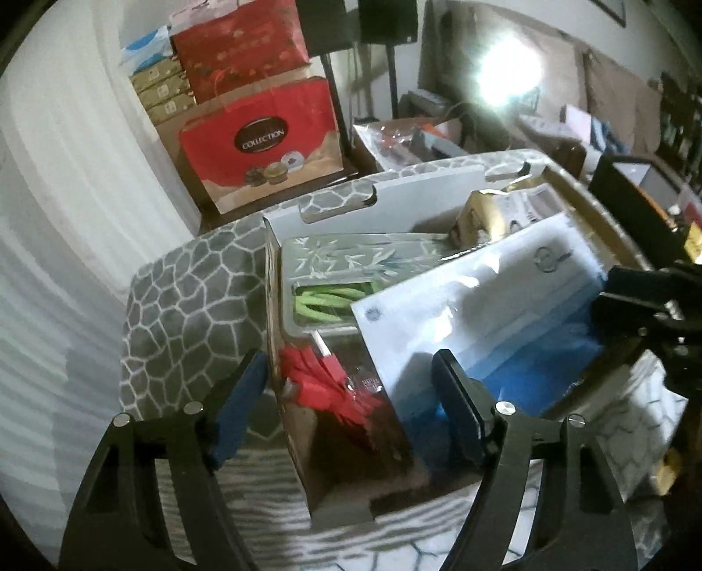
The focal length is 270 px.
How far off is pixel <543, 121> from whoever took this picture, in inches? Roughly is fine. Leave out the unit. 16
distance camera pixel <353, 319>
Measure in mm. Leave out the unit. 131
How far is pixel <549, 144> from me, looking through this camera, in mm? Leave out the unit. 390
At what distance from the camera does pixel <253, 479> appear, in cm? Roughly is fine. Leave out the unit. 13
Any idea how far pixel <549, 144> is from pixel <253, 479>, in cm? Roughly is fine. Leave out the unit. 68
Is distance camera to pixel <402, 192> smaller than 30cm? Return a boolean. True
